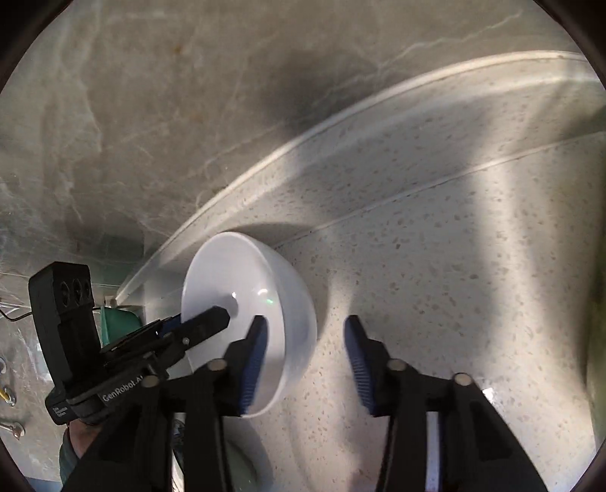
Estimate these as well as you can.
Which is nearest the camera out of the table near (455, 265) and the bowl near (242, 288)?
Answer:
the table
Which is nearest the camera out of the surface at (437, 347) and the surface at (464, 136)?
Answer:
the surface at (464, 136)
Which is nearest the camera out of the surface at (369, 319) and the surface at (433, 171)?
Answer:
the surface at (433, 171)
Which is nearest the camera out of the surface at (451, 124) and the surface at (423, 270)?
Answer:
the surface at (451, 124)
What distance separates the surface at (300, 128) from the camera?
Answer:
85 millimetres
